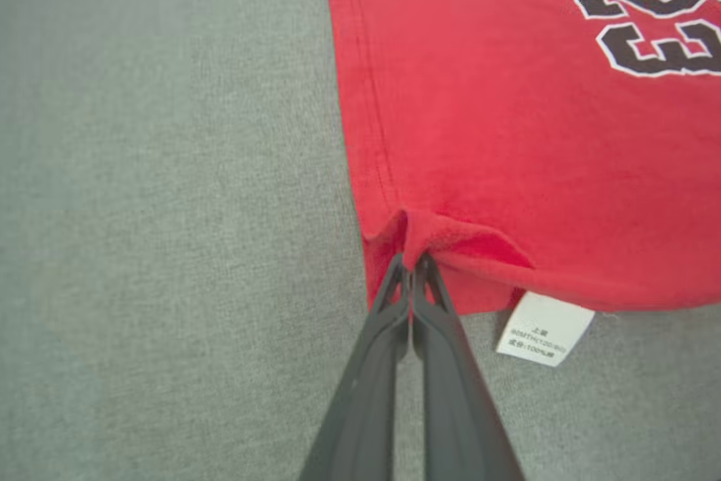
width of the white care label at (544, 328)? Give it in centimetres. Answer in a sentence.
=> It measures about 3.0 cm.
What's the distance to the white care label at (544, 328) from the camera position? Give it in centimetres. Answer in a sentence.
=> That's 12.5 cm.
